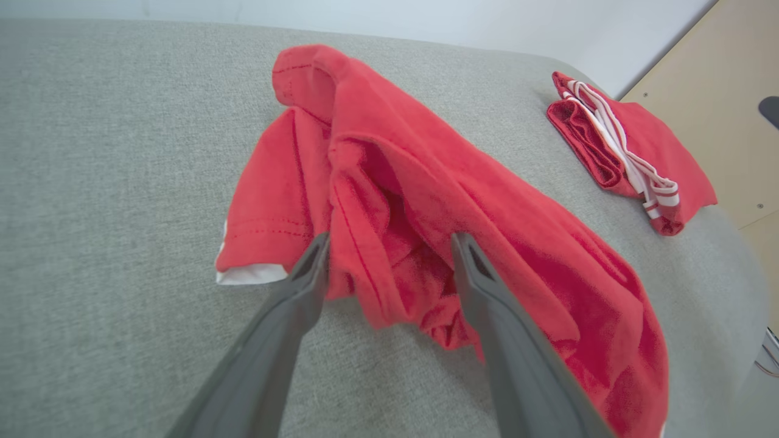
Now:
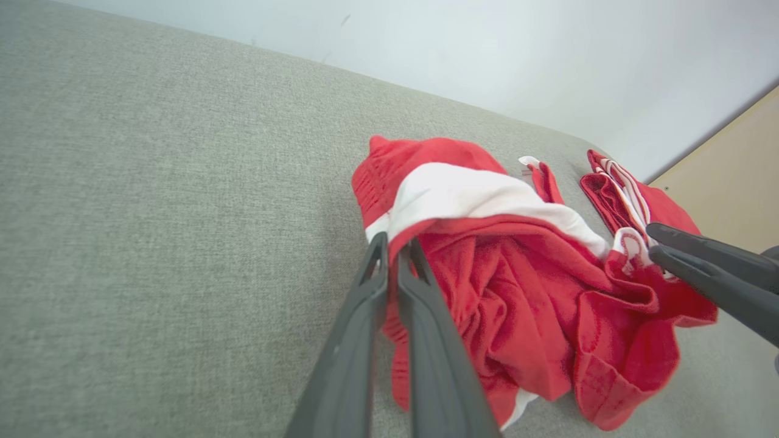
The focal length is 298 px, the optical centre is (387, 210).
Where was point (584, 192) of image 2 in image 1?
[552, 124]
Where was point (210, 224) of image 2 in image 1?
[60, 284]
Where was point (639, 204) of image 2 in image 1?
[613, 128]
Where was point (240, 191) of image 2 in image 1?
[96, 229]
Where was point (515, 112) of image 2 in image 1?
[475, 38]
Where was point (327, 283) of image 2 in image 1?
[222, 324]
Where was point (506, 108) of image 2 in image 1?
[464, 35]
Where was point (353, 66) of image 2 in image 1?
[276, 17]
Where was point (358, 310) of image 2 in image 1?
on the gripper
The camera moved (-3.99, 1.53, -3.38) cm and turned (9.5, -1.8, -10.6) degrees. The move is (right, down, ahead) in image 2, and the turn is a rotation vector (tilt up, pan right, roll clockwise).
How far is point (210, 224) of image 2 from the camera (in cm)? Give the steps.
Match in image 1: (60, 284)
Lens distortion: too large to triangulate
Depth by eye ≈ 13.6 cm
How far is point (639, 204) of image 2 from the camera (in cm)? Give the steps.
Match in image 1: (613, 128)
Lens distortion: too large to triangulate
Depth by eye ≈ 31.4 cm
